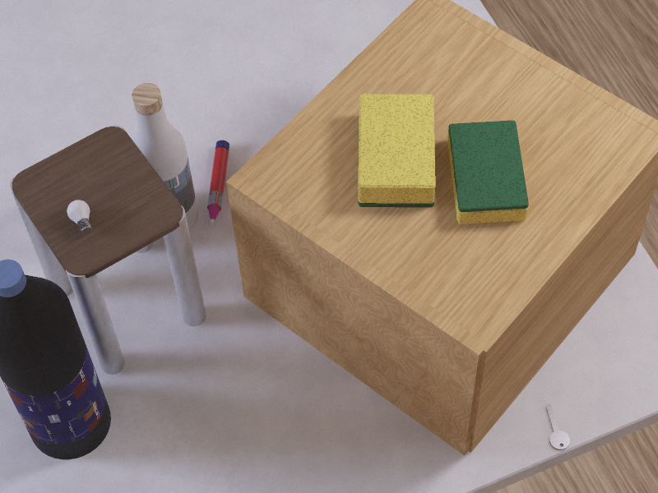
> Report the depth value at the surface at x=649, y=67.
Approx. 2.74 m.
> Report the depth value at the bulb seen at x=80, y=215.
Approx. 1.35 m.
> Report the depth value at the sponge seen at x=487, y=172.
Approx. 1.33 m.
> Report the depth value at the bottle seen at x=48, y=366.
Approx. 1.29 m.
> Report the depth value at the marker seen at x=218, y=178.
Approx. 1.63 m.
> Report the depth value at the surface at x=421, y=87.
Approx. 1.43 m.
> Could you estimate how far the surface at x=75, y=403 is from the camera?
Approx. 1.37 m.
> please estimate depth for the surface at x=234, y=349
Approx. 1.53 m.
